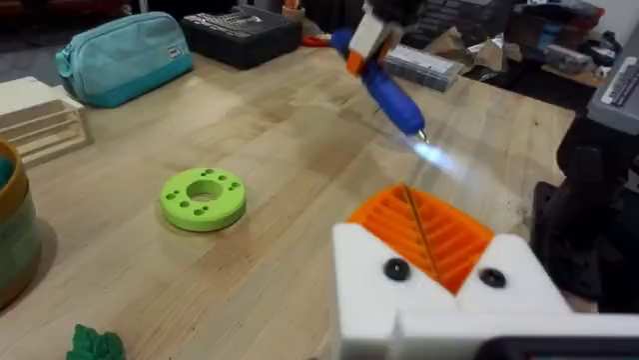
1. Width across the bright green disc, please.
84 mm
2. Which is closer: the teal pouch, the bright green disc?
the bright green disc
